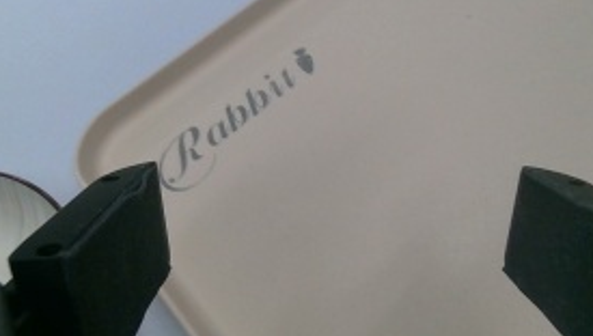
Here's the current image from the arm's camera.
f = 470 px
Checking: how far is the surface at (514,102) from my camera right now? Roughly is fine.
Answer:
Approximately 21 cm.
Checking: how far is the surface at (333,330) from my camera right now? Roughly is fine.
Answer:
Approximately 17 cm.
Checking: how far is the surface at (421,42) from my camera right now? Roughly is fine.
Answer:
Approximately 24 cm.
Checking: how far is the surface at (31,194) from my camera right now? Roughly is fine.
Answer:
Approximately 20 cm.
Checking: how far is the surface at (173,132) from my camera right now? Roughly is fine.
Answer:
Approximately 24 cm.
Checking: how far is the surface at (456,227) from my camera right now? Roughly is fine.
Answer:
Approximately 18 cm.
